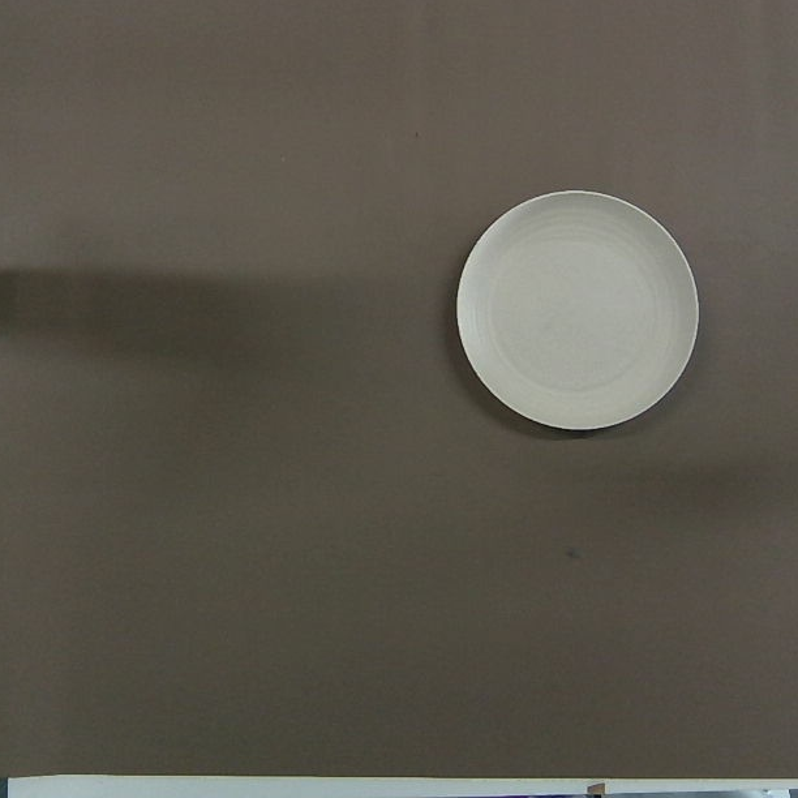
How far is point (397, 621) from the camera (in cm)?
82.8
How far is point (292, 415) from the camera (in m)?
0.850
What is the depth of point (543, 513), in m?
0.839
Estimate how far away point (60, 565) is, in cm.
83.2
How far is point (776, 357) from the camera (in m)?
0.852
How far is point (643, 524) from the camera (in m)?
0.841
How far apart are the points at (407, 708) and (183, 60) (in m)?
0.658
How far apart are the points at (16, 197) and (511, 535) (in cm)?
57.8
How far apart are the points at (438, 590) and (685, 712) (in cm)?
24.9
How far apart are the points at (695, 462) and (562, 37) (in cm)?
43.5
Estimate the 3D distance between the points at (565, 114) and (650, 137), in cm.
8.7
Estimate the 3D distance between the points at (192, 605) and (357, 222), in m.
0.394
